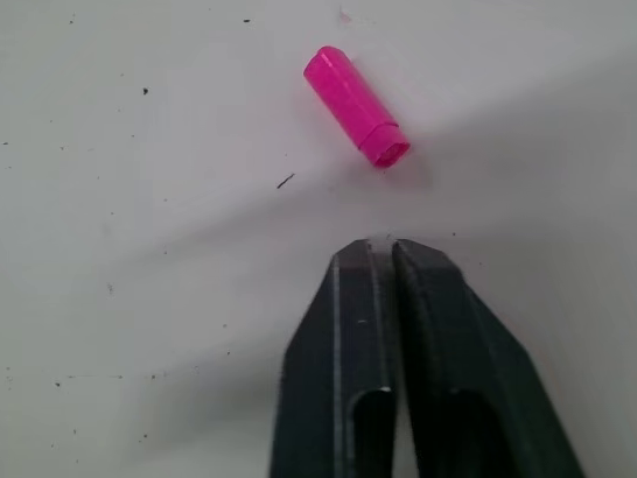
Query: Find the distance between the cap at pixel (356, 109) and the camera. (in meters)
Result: Depth: 0.104 m.
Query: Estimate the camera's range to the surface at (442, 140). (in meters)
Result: 0.109 m from the camera.
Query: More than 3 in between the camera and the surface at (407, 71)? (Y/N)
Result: Y
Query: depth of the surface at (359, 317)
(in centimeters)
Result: It's roughly 6.9 cm from the lens.
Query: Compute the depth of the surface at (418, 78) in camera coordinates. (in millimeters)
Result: Roughly 112 mm from the viewpoint.
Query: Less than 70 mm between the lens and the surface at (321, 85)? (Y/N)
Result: N
